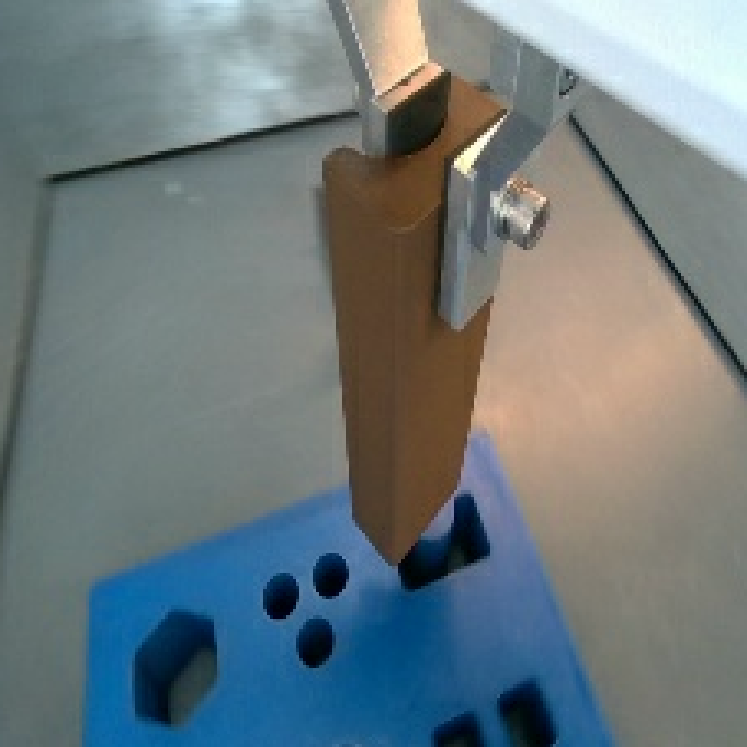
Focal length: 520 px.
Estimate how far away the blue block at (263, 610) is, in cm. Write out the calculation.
True size ≈ 24.0 cm
Edge pixels: (90, 610), (557, 610)
Size in the image = 557 − 90 = 467 px
Depth = focal length × true size ÷ size in the image = 520 × 24.0 ÷ 467 = 26.7 cm
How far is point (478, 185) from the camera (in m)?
0.12
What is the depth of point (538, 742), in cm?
26.2
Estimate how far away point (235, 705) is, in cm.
24.2
